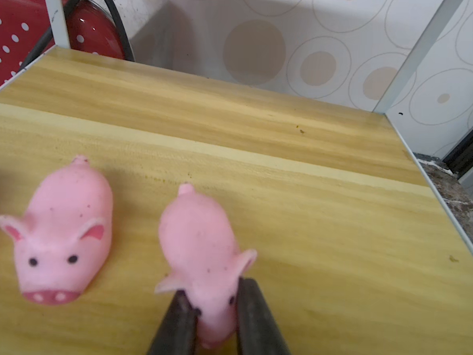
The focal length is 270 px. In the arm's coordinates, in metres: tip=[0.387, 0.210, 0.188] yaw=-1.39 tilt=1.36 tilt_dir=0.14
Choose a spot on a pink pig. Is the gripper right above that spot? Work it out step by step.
Pink pig: pixel (60, 235)
Where the gripper would land: (218, 293)
Offset right in the image ≈ -0.056 m
Offset up in the image ≈ 0.007 m
Image right, in the arm's axes = (cos(yaw), sin(yaw)) = (cos(-1.39), sin(-1.39)) = (0.180, -0.984)
Image up, in the arm's axes = (-sin(yaw), cos(yaw)) = (0.984, 0.180)
Move = offset right · image right + offset up · image up = -0.056 · (0.180, -0.984) + 0.007 · (0.984, 0.180) = (-0.003, 0.056) m
New position = tip + move = (0.387, 0.210) + (-0.003, 0.056) = (0.384, 0.266) m
Length of the move = √((-0.003)² + 0.056²) = 0.056 m
Lined up (within 0.02 m)? 0.056 ≥ 0.02, so no
